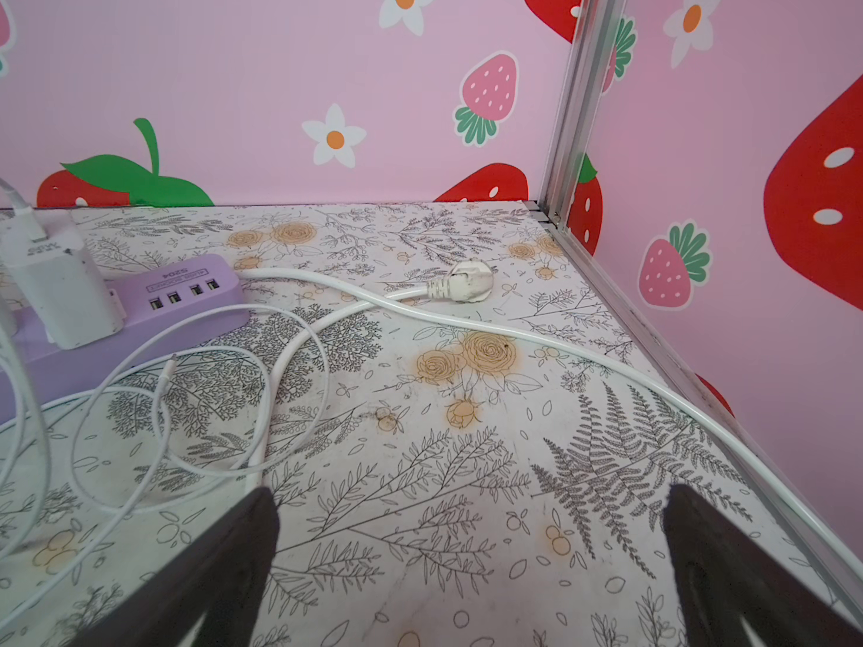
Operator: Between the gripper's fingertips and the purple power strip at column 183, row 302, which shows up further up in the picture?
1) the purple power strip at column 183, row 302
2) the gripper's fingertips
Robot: 1
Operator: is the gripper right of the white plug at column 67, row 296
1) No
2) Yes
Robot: 2
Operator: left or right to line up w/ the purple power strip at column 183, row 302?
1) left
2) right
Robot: 1
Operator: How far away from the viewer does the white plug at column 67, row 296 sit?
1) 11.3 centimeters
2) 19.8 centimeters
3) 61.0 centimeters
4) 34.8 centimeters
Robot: 2
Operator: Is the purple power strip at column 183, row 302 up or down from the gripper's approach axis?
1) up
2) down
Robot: 2
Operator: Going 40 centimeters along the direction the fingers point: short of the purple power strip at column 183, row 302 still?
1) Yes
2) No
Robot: 2
